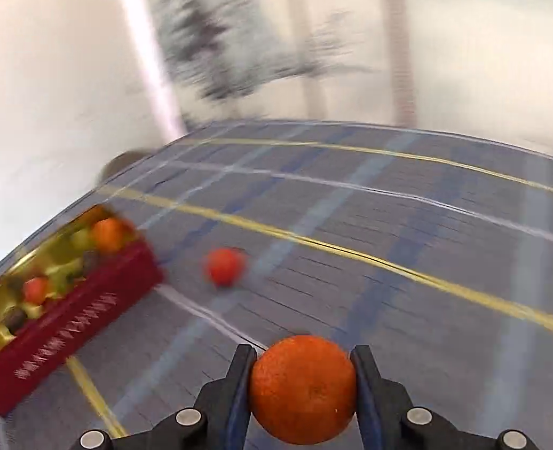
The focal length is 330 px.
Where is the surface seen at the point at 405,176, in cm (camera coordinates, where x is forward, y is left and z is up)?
(36.5, -15.1, 6.0)

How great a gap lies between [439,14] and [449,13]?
0.026m

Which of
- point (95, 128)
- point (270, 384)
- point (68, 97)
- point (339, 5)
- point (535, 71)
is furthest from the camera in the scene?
point (95, 128)

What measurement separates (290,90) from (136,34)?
112.1 centimetres

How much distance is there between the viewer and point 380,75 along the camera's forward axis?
2.722ft

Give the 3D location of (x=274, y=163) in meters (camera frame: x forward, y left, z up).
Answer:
(0.480, 0.003, 0.091)

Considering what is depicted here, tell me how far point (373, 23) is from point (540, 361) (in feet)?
2.918

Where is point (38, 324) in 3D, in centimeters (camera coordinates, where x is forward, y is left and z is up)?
(21.2, 20.0, -7.3)

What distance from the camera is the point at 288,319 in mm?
222

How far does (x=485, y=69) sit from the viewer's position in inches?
23.42

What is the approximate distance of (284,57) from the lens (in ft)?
3.865

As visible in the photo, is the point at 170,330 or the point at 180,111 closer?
the point at 170,330

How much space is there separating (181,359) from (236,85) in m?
1.415

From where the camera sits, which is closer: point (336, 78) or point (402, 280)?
point (402, 280)

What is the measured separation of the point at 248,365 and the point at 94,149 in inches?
74.56

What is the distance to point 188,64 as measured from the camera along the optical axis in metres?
1.516

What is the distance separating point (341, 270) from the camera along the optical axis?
0.252m

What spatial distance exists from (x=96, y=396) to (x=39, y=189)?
67.21 inches

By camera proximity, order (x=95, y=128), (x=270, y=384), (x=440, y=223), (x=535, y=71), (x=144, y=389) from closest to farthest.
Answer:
(x=270, y=384) → (x=144, y=389) → (x=440, y=223) → (x=535, y=71) → (x=95, y=128)

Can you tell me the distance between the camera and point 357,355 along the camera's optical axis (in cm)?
10.3

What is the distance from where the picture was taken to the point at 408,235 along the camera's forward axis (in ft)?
0.888

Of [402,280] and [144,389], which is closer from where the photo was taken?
[144,389]

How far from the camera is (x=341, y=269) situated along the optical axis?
0.254 meters
